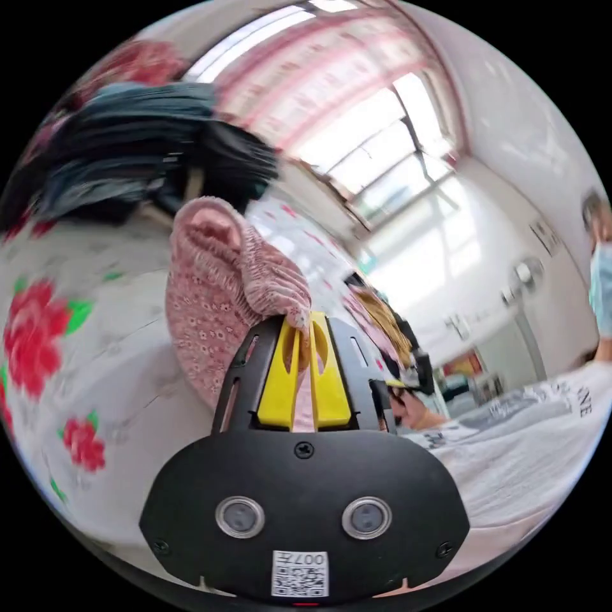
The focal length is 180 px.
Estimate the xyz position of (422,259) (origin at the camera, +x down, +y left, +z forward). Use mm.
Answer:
(-745, -1624, 2192)

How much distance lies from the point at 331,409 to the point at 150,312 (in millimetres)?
430

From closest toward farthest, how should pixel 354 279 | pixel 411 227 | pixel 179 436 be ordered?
pixel 179 436 < pixel 354 279 < pixel 411 227

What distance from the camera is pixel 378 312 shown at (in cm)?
126.4

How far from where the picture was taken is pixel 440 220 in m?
1.963

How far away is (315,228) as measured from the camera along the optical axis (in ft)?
6.589

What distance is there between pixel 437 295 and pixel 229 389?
105.53 inches

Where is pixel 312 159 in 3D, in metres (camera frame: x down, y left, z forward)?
(-1.899, -0.054, 1.763)

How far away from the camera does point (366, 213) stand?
265.7cm

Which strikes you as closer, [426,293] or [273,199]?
[273,199]

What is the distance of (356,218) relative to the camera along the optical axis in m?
2.483

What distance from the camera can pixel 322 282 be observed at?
110.4 centimetres

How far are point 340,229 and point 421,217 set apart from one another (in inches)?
50.30

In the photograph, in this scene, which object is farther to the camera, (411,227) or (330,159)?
(411,227)

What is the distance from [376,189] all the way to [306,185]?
1.298 metres

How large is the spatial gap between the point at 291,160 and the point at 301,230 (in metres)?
0.886

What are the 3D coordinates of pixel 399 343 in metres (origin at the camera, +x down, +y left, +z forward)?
(0.237, -0.680, 1.227)

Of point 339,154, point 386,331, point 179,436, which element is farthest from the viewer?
point 339,154

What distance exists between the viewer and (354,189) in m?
2.339

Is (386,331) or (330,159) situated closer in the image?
(386,331)

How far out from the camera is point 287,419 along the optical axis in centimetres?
6.1

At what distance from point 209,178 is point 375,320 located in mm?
1241

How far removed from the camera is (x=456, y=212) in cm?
178.6
